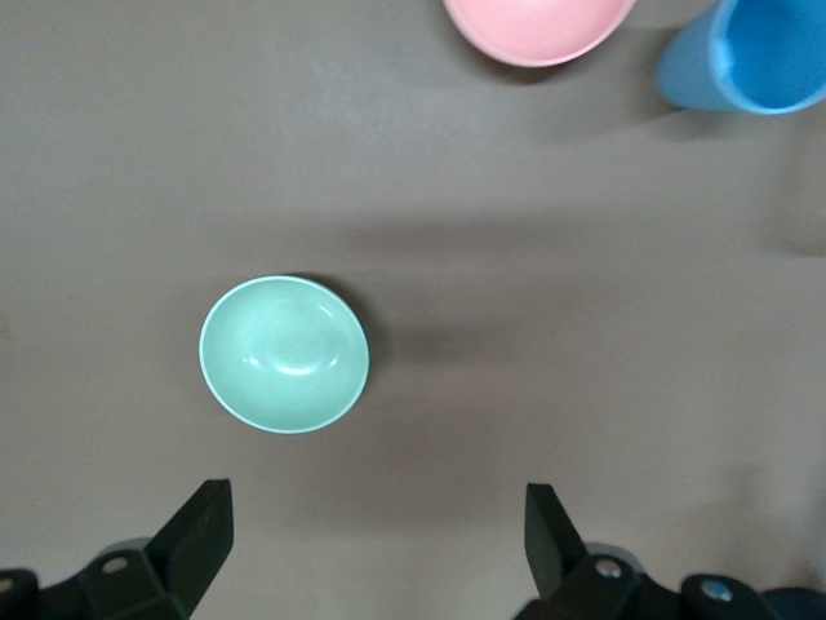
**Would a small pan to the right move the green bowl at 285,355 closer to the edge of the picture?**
Yes

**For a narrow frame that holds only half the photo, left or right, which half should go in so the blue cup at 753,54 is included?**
Right

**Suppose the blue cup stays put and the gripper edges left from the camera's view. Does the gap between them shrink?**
No

